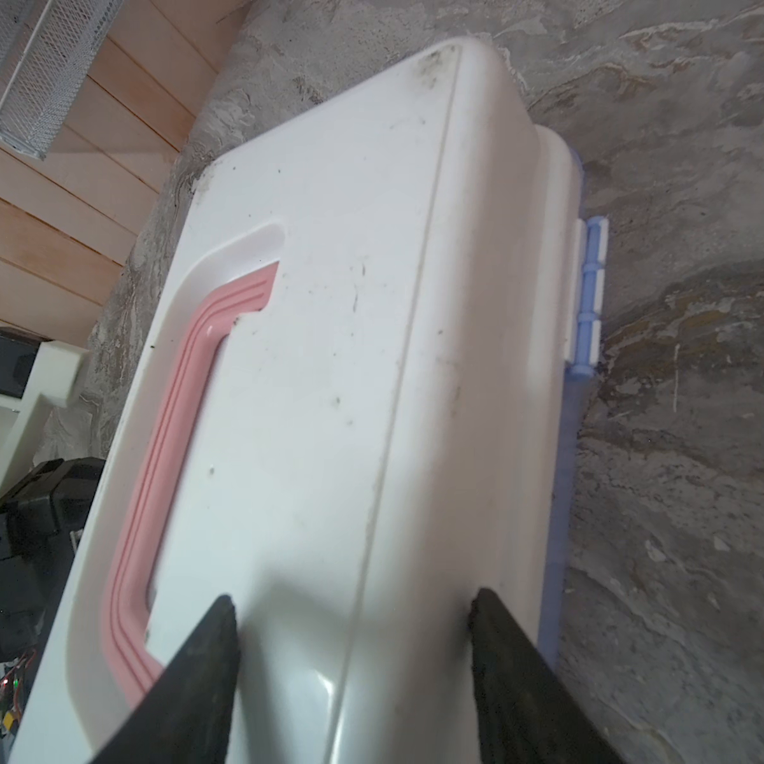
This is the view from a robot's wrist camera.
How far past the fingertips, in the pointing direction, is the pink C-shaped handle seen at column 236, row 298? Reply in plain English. The fingertips would draw even with the pink C-shaped handle after a forward move of 8.2 centimeters.
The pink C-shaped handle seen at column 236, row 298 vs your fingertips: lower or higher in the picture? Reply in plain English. The pink C-shaped handle seen at column 236, row 298 is higher in the picture.
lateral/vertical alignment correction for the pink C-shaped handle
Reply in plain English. The alignment correction needed for the pink C-shaped handle in the tool frame is 3.5 centimeters left and 4.3 centimeters up.
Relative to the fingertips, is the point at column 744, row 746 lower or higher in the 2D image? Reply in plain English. In the 2D image, the point at column 744, row 746 appears lower than the fingertips.
